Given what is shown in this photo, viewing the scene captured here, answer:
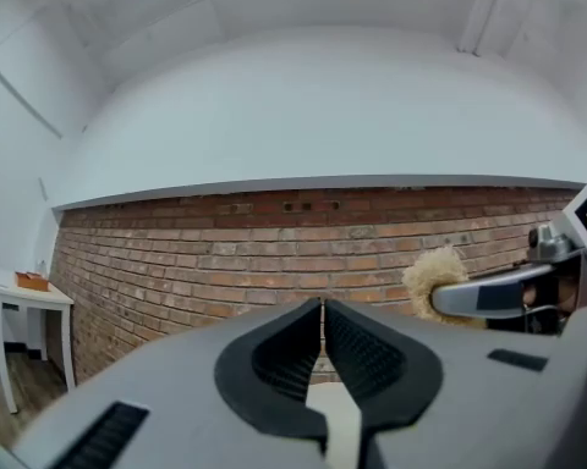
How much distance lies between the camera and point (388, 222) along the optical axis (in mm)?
667

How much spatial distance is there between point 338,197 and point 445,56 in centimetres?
156.3

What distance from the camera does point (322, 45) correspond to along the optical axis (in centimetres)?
90.7

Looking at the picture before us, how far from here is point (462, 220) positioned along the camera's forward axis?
0.601m

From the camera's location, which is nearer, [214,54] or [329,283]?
[329,283]

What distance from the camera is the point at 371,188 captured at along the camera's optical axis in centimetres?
71.7

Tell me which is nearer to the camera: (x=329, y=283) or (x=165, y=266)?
(x=329, y=283)

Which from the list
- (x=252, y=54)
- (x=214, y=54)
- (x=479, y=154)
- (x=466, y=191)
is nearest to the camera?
(x=479, y=154)

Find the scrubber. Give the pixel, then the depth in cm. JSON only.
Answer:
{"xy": [433, 276], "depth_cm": 13.4}

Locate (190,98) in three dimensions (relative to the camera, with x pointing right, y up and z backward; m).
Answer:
(-0.690, 0.831, -0.927)

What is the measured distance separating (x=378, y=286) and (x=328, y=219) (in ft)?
1.042

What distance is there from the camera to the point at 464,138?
552mm

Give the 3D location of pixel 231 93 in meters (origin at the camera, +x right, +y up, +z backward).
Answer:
(-0.377, 0.779, -0.854)

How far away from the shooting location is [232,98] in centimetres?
83.7

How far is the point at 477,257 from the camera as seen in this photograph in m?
0.552

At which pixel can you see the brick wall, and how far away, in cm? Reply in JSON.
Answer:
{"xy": [234, 250], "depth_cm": 75.3}

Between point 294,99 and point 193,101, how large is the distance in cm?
65.2

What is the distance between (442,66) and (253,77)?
4.311ft

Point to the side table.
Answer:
[20, 293]

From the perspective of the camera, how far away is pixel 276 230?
2.438 feet
